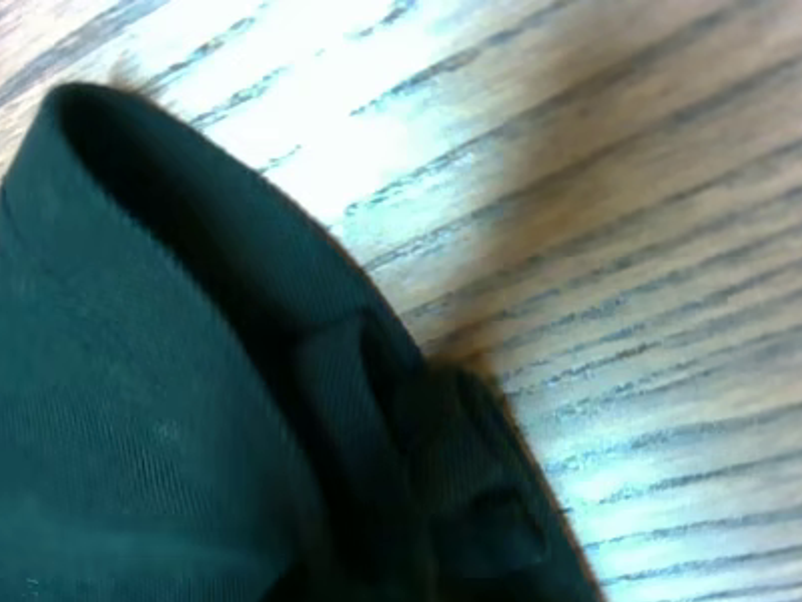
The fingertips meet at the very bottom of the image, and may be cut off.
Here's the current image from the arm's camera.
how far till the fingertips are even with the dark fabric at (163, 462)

2.8 centimeters from the fingertips.

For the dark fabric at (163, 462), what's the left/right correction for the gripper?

3.8 centimeters left, more or less.

